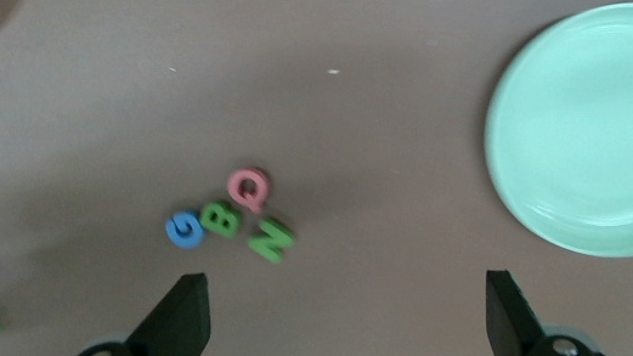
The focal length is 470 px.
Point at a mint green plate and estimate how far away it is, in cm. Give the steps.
Pixel: (625, 125)
Edge pixels: (624, 3), (624, 256)
Span in the image = 256 - 3 = 253 px
True span ≈ 20.0 cm
Depth = focal length × true span / span in the image = 470 × 20.0 / 253 = 37.2 cm
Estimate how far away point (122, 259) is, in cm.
42.3
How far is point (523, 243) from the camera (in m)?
0.40
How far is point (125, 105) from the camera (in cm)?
39.3
